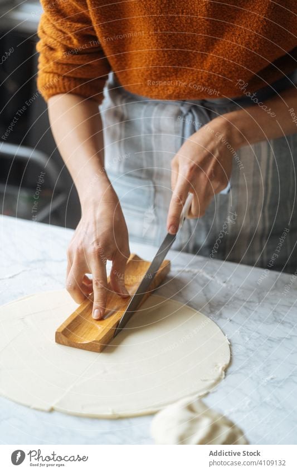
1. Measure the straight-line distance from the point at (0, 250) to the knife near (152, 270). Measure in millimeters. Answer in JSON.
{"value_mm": 257}
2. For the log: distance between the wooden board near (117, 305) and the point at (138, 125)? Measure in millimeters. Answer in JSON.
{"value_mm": 345}
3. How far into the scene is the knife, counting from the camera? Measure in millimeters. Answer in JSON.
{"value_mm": 1126}
